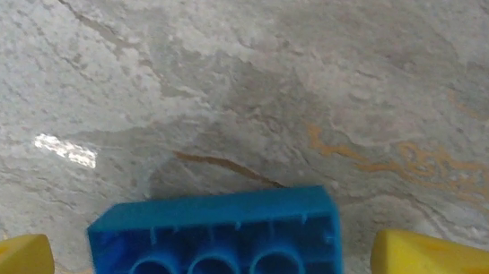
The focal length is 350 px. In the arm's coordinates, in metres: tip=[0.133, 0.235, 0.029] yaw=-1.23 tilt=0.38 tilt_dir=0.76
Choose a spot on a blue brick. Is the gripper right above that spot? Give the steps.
Blue brick: pixel (241, 261)
Spot straight below the gripper: (212, 249)
Offset right in the image ≈ 0.008 m
Offset up in the image ≈ -0.003 m
Image right, in the arm's axes = (cos(yaw), sin(yaw)) = (cos(-1.23), sin(-1.23)) = (0.334, -0.942)
Image up, in the arm's axes = (-sin(yaw), cos(yaw)) = (0.942, 0.334)
Move = offset right * image right + offset up * image up = 0.008 * (0.334, -0.942) + (-0.003) * (0.942, 0.334) = (0.000, -0.009) m
Target = tip + move = (0.133, 0.235) + (0.000, -0.009) = (0.133, 0.226) m
Distance to move = sqrt(0.000^2 + (-0.009)^2) = 0.009 m
Lined up (within 0.02 m)? 0.009 < 0.02, so yes
